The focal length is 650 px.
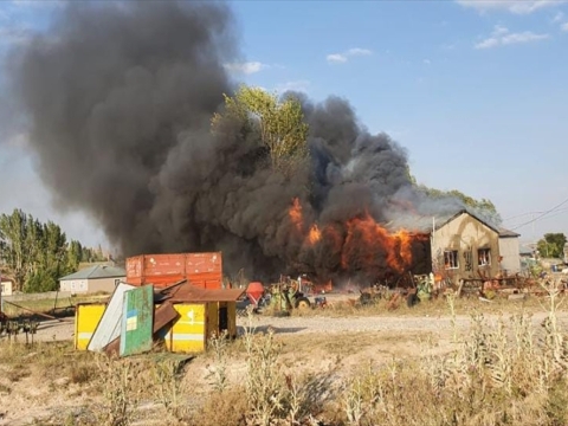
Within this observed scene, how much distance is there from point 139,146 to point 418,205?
21417 mm

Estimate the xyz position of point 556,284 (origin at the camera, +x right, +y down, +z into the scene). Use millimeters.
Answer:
(3785, 993, 8985)

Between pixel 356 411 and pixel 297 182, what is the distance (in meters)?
37.1

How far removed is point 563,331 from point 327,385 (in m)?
4.27

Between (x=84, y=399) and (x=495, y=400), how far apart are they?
8578 millimetres

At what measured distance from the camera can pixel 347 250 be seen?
136 feet

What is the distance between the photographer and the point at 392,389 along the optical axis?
29.2 ft

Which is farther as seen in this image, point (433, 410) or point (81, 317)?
point (81, 317)

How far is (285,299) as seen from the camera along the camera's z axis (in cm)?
2746

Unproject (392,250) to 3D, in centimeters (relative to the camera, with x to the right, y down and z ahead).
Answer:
(674, 232, 4044)

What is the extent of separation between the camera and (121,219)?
4931 centimetres

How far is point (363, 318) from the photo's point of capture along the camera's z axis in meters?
23.5

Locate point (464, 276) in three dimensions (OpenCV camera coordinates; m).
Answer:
(11.40, 4.00, 40.99)

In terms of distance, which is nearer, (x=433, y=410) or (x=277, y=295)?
(x=433, y=410)

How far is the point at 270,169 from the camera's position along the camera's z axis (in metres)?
47.9

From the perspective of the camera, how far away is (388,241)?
133 feet

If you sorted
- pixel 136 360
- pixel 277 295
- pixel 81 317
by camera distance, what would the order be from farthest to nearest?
1. pixel 277 295
2. pixel 81 317
3. pixel 136 360

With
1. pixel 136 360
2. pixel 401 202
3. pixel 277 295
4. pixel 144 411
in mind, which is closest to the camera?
pixel 144 411

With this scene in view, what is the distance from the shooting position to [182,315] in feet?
52.3

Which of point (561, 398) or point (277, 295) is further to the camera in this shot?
point (277, 295)

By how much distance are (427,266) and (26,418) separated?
32105 mm

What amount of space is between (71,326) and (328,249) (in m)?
19.1

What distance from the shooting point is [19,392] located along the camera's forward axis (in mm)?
14187
